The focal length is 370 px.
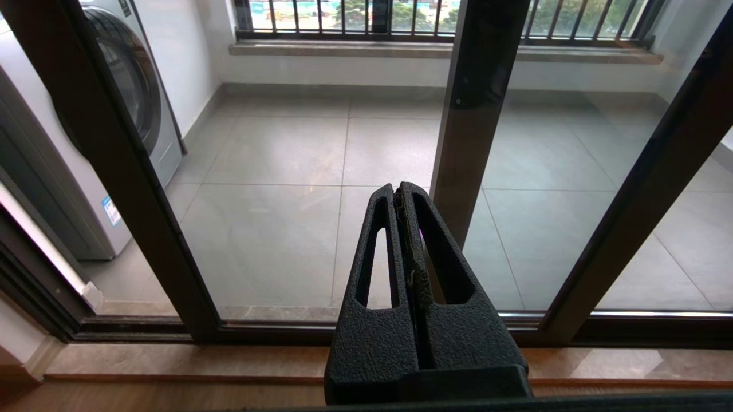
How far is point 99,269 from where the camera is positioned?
4.042 feet

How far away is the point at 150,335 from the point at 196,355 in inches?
6.09

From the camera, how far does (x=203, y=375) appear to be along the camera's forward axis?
962mm

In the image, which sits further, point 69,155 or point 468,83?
point 69,155

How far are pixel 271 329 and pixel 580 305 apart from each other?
82.0cm

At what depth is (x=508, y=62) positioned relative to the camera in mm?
503

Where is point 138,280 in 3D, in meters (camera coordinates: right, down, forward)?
(-0.736, 0.241, 1.205)

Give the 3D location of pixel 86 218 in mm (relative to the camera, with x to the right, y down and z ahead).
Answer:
(-833, 38, 1110)

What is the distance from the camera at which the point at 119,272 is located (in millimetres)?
1228

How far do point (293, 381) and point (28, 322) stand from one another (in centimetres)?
69.0

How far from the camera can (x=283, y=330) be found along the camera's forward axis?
1.011m

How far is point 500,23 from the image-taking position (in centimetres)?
47.5

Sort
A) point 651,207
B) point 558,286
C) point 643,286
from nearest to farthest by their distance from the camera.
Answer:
point 651,207 → point 558,286 → point 643,286

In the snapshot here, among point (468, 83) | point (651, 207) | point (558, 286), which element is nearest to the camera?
point (468, 83)

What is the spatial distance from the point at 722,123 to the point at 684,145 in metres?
0.056

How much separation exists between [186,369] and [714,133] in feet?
4.082

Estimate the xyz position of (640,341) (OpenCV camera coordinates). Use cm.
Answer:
(83.3, 40.7, 109.1)

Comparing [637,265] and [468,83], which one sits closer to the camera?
[468,83]

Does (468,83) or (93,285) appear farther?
(93,285)

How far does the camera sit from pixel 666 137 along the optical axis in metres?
0.590

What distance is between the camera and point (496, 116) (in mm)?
564

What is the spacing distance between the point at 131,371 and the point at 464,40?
1.088 metres

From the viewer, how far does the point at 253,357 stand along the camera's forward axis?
1.003m
